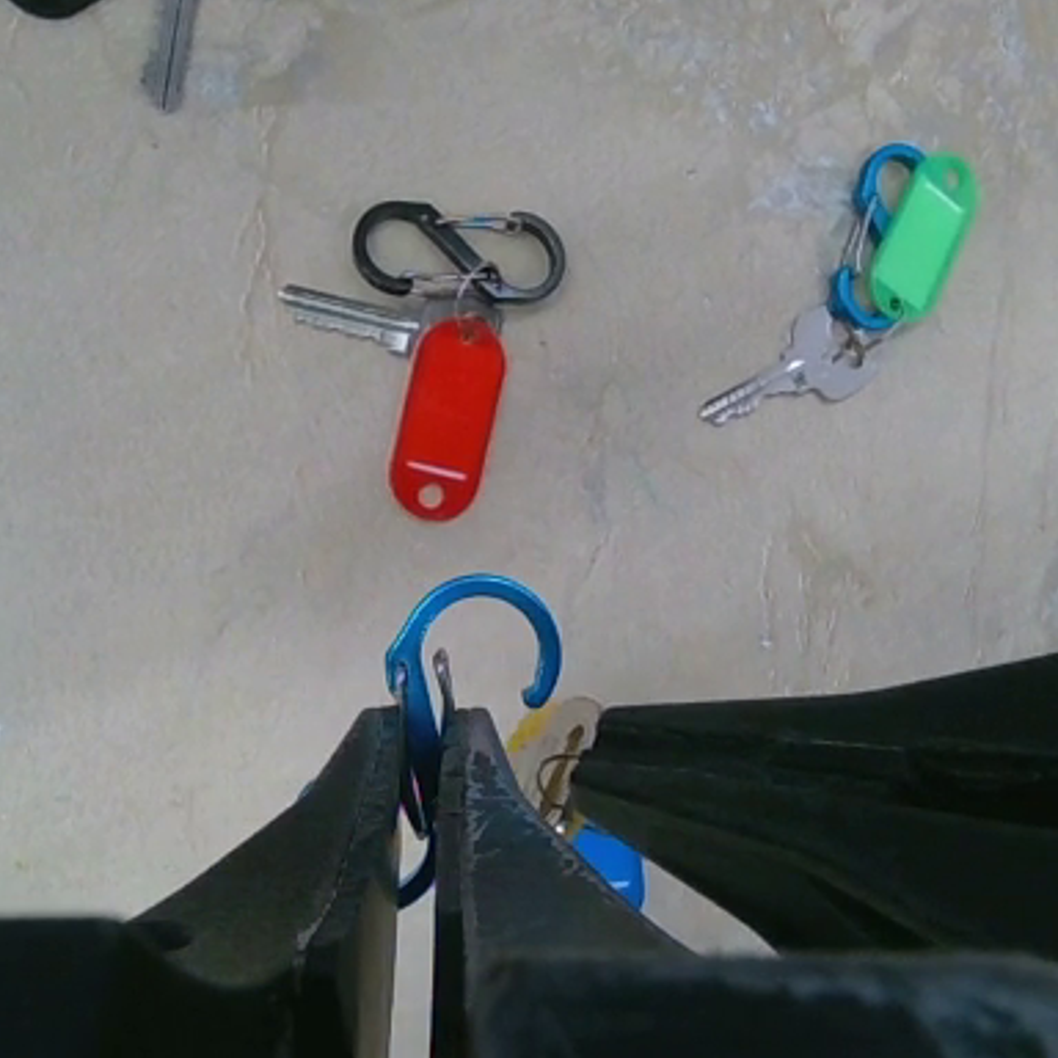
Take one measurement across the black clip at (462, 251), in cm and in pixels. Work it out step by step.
Actual size ≈ 5.1 cm
Edge pixels: (353, 243), (564, 260)
Apparent size = √((564 − 353)² + (260 − 243)²) = 212 px
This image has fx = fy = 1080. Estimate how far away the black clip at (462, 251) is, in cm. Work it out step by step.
Distance from the camera = focal length × actual size ÷ apparent size = 1080 × 5.1 ÷ 212 = 26.0 cm
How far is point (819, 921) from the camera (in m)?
0.114
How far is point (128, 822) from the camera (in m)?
0.243
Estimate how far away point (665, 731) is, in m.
0.127
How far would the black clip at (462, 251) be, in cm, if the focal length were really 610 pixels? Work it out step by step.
Distance from the camera = focal length × actual size ÷ apparent size = 610 × 5.1 ÷ 212 = 14.7 cm
